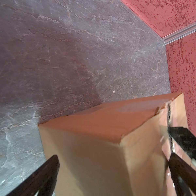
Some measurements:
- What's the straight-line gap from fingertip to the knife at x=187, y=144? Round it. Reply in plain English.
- Straight-line range from the fingertips to the knife at x=187, y=144: 7 cm.
